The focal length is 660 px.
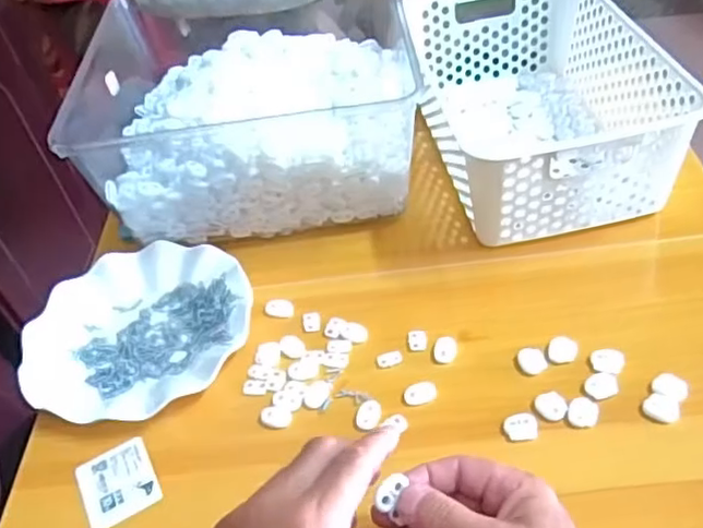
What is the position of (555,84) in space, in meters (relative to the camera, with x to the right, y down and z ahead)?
(0.235, -0.207, 0.760)

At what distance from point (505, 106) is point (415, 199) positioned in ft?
0.580

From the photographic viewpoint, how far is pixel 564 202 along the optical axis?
0.547m

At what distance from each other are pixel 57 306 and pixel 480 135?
446 millimetres

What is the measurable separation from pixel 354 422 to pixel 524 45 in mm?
501

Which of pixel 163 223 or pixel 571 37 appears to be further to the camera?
pixel 571 37

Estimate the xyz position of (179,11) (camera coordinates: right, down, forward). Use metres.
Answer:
(-0.280, -0.413, 1.125)

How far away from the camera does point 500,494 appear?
1.149 ft

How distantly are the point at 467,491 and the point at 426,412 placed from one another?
0.381 feet

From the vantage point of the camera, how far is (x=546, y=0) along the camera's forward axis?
0.729m

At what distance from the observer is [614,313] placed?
51.3cm

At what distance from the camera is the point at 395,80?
0.634m

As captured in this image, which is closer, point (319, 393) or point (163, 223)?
point (319, 393)

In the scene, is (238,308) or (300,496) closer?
(300,496)

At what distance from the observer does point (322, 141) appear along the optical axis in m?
0.581

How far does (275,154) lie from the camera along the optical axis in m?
0.562

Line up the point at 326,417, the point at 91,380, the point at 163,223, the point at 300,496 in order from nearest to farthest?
the point at 300,496, the point at 326,417, the point at 91,380, the point at 163,223

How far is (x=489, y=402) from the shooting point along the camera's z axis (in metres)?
0.478

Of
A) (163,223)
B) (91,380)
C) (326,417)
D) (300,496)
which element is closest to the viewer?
(300,496)

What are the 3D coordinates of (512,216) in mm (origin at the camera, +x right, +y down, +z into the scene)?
(137, -40, 556)

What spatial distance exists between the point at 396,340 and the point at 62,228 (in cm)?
71.3

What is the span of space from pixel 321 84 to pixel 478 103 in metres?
0.204

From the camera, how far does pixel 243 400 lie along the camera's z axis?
50.9cm
